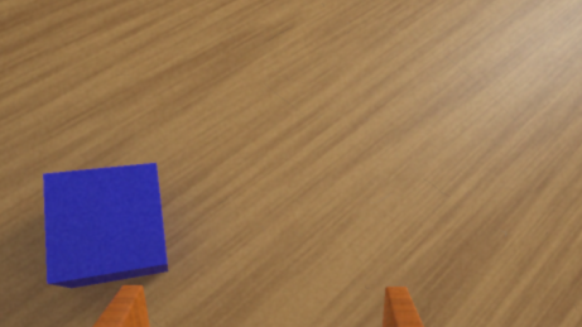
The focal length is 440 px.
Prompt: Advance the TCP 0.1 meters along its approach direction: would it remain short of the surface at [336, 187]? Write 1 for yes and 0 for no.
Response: 0

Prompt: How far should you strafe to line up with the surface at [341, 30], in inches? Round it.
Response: Right by 1 inch

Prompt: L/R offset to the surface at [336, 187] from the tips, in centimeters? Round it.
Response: Right by 2 centimeters

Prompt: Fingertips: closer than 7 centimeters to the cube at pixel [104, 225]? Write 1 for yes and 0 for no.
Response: 1

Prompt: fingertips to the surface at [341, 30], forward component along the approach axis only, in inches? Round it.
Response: 4 inches

